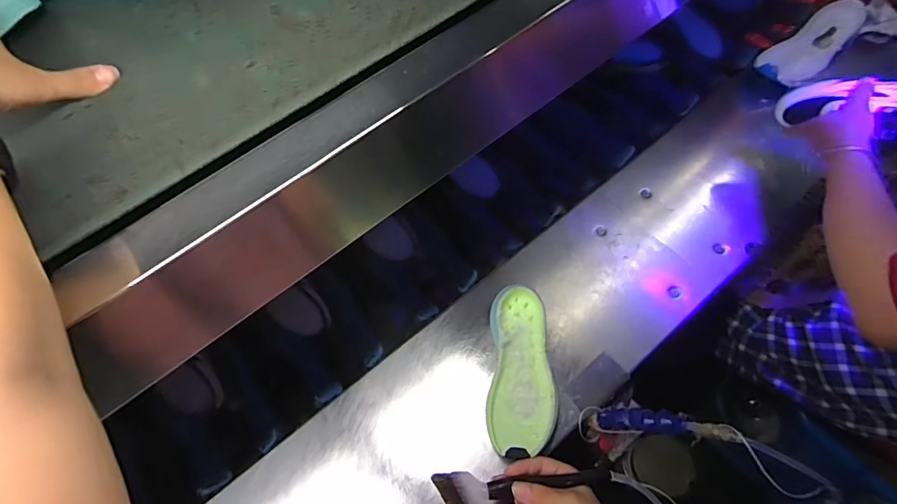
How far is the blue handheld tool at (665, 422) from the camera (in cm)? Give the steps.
Edges: (588, 420), (738, 432)
True span across the line of sight ≈ 17.2 cm
Apparent span = √((738 - 588)² + (432 - 420)²) = 150 px
Focal length ≈ 450 px
Distance from the camera = focal length × true span / apparent span = 450 × 17.2 / 150 = 51.6 cm
